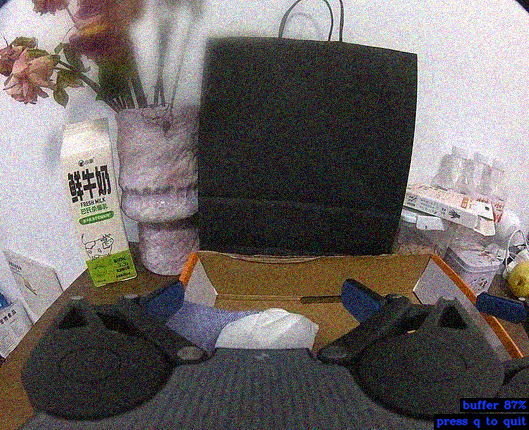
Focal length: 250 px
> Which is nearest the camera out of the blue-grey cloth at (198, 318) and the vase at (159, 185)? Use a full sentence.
Of the blue-grey cloth at (198, 318) and the vase at (159, 185), nearest the camera position is the blue-grey cloth.
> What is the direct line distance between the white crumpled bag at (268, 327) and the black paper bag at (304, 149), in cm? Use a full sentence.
The actual distance between the white crumpled bag at (268, 327) and the black paper bag at (304, 149) is close to 18.9 centimeters.
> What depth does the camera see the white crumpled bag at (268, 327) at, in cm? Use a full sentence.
From where the picture was taken, the white crumpled bag at (268, 327) is about 20.7 centimeters away.
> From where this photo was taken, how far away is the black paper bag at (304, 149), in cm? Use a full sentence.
The photo places the black paper bag at (304, 149) at a depth of 26.3 centimeters.
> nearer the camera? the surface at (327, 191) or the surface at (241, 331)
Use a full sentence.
Of the surface at (327, 191) and the surface at (241, 331), the one in front from the camera's view is the surface at (241, 331).
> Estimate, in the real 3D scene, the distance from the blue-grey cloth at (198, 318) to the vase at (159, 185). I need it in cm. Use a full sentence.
The blue-grey cloth at (198, 318) and the vase at (159, 185) are 16.5 centimeters apart.
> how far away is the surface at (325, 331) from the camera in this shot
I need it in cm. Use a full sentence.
The scene depth at the surface at (325, 331) is 25.9 centimeters.
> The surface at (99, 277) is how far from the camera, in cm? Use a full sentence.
Judging by eye, the surface at (99, 277) is 29.6 centimeters from the camera.
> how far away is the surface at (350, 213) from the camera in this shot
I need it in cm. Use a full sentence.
The surface at (350, 213) lies at roughly 28.1 centimeters from the camera.
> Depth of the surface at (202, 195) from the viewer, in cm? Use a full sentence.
Relative to the camera, the surface at (202, 195) sits at a depth of 29.3 centimeters.
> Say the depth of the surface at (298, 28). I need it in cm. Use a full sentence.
The camera's distance to the surface at (298, 28) comes out to 29.2 centimeters.
